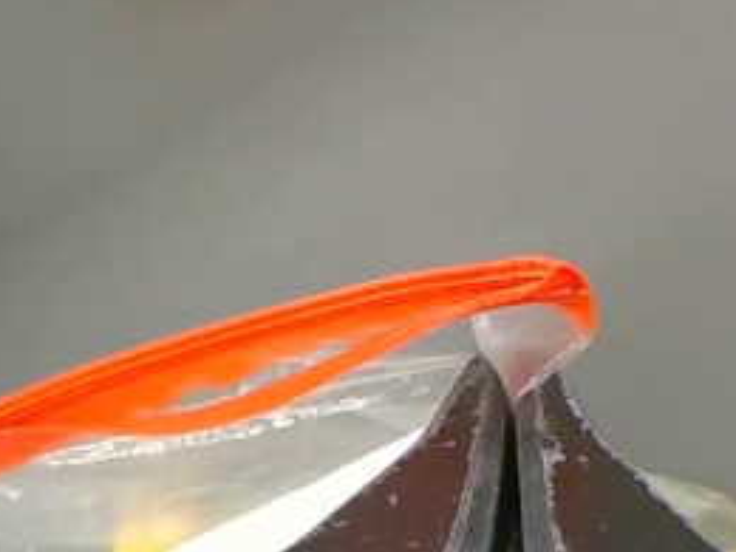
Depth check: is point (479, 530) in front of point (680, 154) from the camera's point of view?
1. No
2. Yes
2. Yes
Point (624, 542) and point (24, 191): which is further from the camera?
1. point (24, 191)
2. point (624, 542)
1. point (24, 191)
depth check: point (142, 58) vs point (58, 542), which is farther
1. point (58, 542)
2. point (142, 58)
2. point (142, 58)
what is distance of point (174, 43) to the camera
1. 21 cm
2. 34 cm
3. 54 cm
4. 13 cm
3. 54 cm
